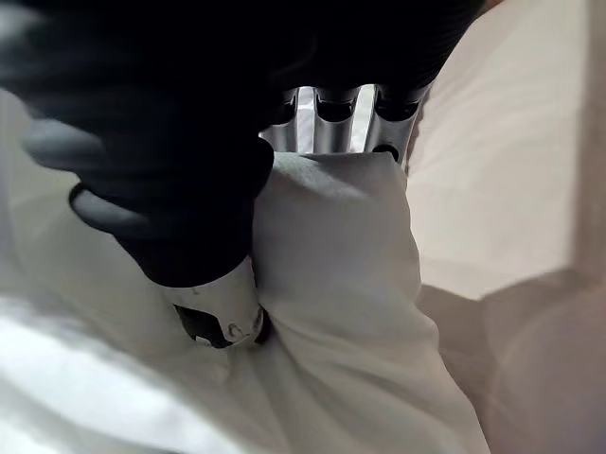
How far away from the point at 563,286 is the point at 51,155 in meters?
0.280

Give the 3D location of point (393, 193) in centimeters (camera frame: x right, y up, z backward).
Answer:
(3.1, 1.4, -9.1)

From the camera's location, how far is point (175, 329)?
0.109m

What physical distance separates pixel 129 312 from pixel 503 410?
21.7 centimetres

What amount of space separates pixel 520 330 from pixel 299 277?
19.0cm

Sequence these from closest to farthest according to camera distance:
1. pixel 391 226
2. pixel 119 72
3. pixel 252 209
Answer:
pixel 119 72
pixel 252 209
pixel 391 226

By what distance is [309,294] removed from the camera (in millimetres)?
90

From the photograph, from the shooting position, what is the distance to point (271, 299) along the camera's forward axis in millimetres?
93

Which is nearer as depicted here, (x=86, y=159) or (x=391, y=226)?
(x=86, y=159)

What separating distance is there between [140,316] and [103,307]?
2.0cm

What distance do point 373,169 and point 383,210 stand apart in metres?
0.013

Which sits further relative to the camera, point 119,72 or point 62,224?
point 62,224

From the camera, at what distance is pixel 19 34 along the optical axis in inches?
1.33

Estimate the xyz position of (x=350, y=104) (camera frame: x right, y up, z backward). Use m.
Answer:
(0.021, 0.050, -0.107)

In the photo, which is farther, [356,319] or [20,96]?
[356,319]

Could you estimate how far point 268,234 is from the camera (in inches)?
3.53

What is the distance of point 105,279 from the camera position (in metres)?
0.111

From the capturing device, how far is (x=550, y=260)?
0.697 feet

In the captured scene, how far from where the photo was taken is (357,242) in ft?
0.289

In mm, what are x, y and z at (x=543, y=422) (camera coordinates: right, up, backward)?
(149, -111, -168)

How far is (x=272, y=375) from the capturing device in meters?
0.102

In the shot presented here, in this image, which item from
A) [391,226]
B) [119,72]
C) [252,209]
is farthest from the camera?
[391,226]
